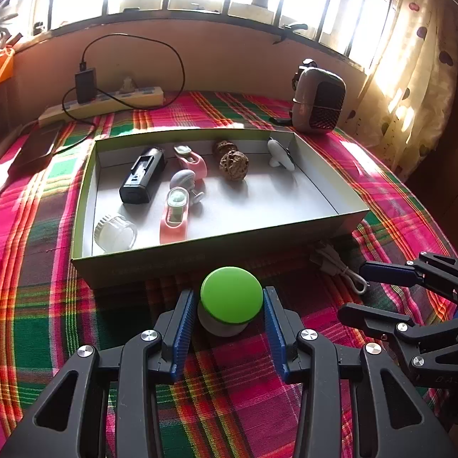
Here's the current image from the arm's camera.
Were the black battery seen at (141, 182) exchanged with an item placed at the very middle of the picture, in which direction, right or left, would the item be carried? left
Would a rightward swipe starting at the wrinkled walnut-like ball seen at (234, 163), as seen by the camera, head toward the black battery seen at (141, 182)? no
